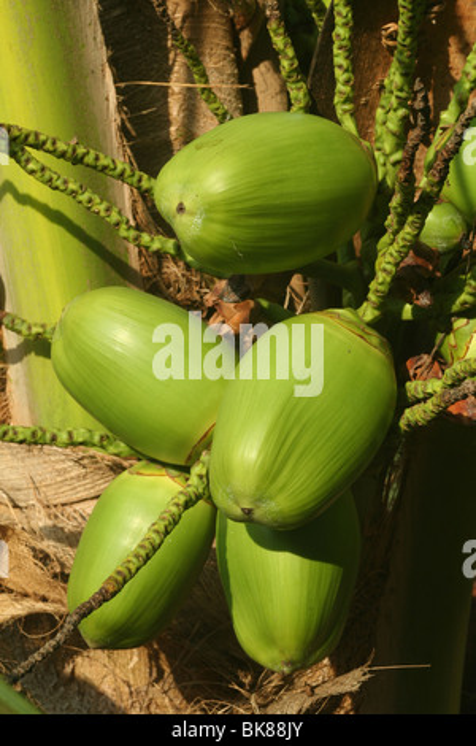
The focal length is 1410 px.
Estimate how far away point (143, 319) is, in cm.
143.8
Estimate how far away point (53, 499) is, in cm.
165.1
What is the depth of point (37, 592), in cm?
174.0
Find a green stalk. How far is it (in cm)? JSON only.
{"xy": [127, 564], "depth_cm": 128.8}
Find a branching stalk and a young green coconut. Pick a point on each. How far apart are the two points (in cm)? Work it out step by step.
Branching stalk: at (92, 203), depth: about 144.1 cm
Young green coconut: at (267, 192), depth: about 133.0 cm
Gap in the image plane: about 17.7 cm
Depth gap = 144.1 - 133.0 = 11.1 cm
Distance = sqrt(gap in the image plane^2 + depth gap^2) = sqrt(17.7^2 + 11.1^2) = 20.9 cm
